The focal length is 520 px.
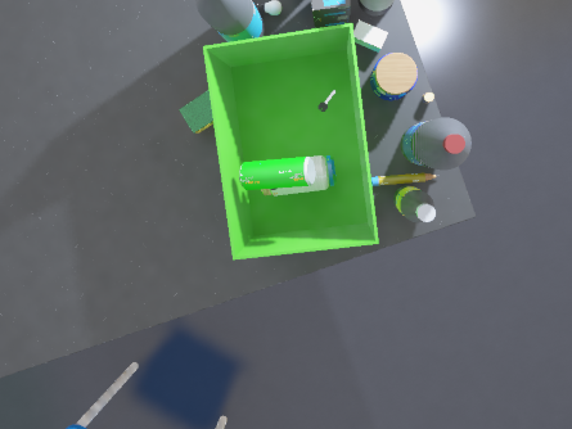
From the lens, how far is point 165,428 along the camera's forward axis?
1969 mm

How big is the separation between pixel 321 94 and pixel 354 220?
27.8 cm

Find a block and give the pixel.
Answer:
(369, 36)

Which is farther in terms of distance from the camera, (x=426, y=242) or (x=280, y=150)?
(x=426, y=242)

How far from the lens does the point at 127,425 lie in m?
1.98

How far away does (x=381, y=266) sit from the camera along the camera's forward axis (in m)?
1.81

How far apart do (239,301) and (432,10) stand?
46.79 inches

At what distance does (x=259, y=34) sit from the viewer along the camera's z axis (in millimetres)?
1046

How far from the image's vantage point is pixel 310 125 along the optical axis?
1.11 metres

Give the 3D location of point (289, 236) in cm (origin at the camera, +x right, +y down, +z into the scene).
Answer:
(0.8, 4.6, 107.6)

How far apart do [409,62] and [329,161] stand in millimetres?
245

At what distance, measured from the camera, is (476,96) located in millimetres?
1710

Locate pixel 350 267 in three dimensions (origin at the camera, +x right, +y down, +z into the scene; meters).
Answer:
(0.224, 0.185, 1.825)

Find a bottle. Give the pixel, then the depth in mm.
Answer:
(437, 144), 823 mm

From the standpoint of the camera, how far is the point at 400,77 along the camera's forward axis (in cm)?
98.5

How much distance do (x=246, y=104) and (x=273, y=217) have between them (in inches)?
9.93

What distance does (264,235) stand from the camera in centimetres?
113.8
